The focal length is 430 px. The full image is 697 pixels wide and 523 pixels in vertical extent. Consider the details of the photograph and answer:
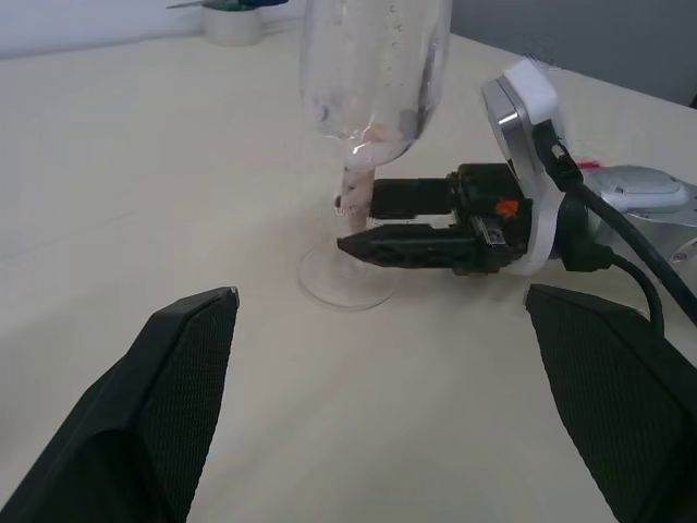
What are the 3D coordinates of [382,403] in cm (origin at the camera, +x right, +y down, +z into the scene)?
(1.7, 7.0, 21.9)

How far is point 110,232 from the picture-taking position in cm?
29.9

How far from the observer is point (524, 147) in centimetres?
19.4

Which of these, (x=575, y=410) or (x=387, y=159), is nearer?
(x=575, y=410)

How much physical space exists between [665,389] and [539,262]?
6.85 inches

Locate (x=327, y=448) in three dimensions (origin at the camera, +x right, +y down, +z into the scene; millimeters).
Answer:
(-10, 84, 199)

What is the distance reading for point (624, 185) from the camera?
0.756 feet

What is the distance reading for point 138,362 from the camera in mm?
66

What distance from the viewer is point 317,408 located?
214 millimetres

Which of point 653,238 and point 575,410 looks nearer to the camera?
point 575,410

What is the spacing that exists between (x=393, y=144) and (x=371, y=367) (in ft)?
0.38

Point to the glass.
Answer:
[370,65]

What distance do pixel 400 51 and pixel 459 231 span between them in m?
0.10

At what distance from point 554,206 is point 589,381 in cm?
14.7

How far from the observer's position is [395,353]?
24.3 centimetres

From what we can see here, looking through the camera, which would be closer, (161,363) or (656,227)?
(161,363)

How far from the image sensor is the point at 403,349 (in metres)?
0.24

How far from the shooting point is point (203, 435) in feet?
0.26
